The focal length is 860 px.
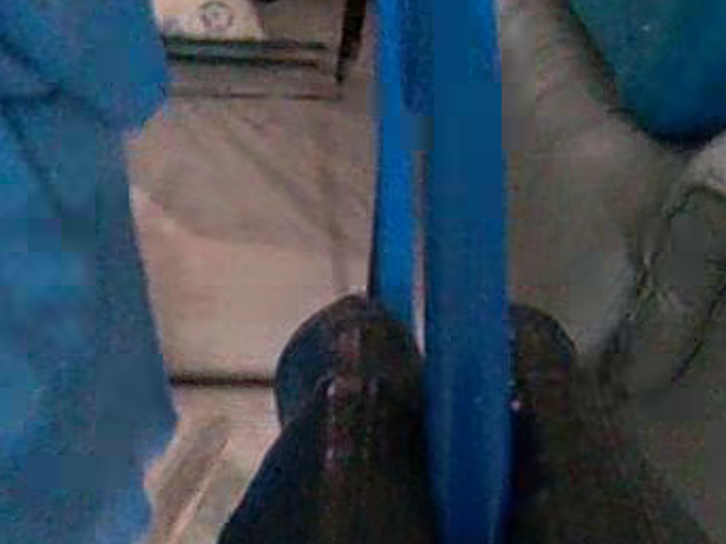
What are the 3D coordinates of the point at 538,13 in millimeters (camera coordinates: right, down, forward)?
(174, -255, 858)

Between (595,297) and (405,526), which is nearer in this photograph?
(405,526)

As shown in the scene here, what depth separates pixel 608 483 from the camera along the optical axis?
6.3 centimetres

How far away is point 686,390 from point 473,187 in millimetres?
566

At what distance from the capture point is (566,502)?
61 millimetres

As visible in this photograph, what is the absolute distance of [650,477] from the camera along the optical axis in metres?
0.067

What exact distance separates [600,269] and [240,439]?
496 millimetres

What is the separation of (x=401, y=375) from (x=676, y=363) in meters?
0.570

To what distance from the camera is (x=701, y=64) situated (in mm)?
607

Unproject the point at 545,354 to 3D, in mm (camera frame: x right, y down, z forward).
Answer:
(17, 8, 78)

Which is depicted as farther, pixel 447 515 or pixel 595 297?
pixel 595 297

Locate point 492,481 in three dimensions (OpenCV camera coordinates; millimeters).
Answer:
(10, 16, 64)

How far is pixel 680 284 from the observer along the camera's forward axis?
1.844ft

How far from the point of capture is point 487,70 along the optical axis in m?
0.075

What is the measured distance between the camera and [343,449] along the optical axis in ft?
0.212

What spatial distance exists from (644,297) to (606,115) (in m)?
0.179

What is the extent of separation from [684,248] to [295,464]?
1.730 feet

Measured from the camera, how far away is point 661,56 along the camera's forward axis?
2.066 ft

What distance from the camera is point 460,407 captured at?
65mm

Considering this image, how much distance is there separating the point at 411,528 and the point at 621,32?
0.693m
